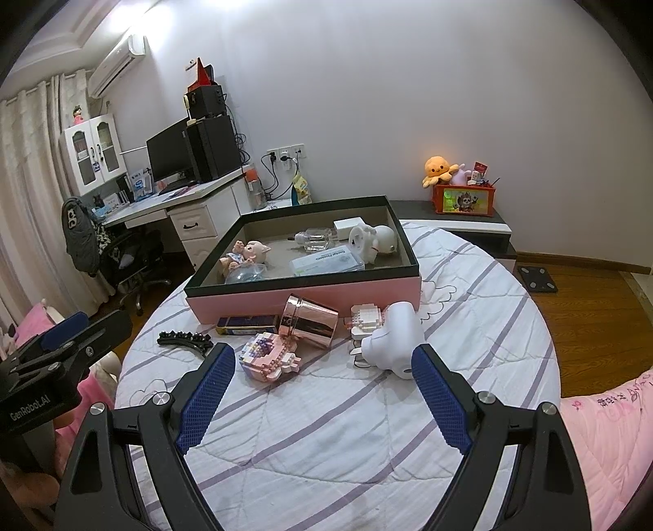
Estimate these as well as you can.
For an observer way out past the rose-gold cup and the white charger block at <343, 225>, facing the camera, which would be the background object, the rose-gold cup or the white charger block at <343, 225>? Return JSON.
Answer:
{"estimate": "the rose-gold cup"}
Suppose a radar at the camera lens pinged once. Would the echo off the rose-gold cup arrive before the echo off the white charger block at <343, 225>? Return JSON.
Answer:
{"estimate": "yes"}
